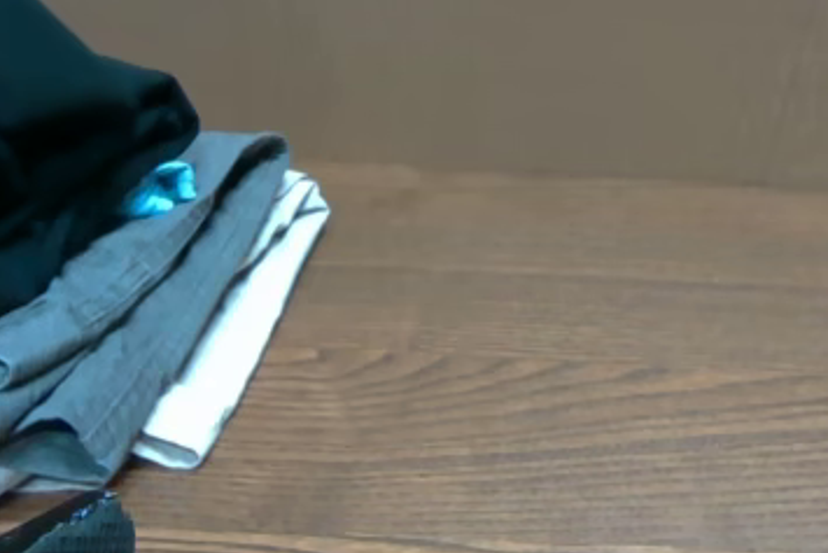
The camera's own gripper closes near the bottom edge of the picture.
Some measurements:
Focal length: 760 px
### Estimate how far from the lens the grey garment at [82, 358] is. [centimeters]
31.1cm

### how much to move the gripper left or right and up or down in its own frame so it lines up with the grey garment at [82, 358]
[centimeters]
left 17.1cm; down 9.8cm

